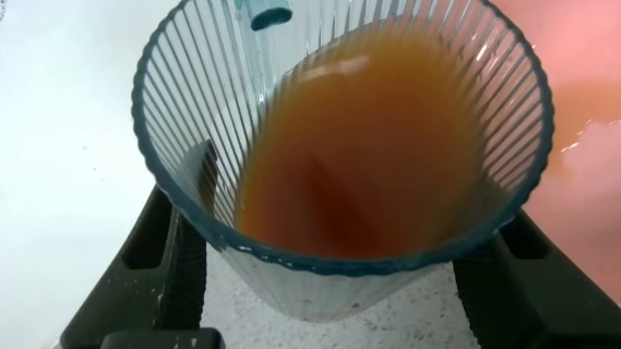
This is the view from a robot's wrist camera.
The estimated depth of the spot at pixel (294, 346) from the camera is 312 millimeters.
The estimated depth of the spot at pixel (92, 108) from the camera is 264 millimeters.
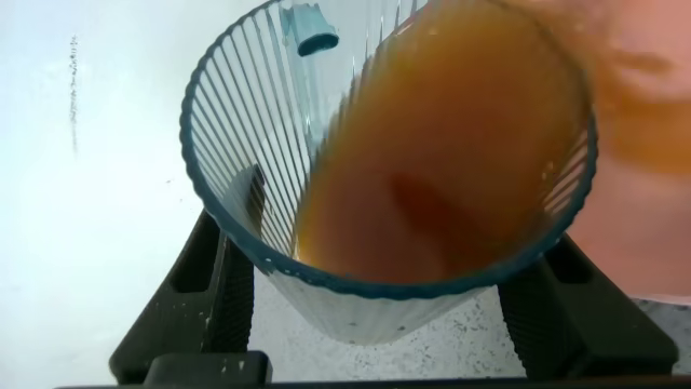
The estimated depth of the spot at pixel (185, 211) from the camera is 367 millimeters.
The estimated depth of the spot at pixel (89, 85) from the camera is 226 millimeters.
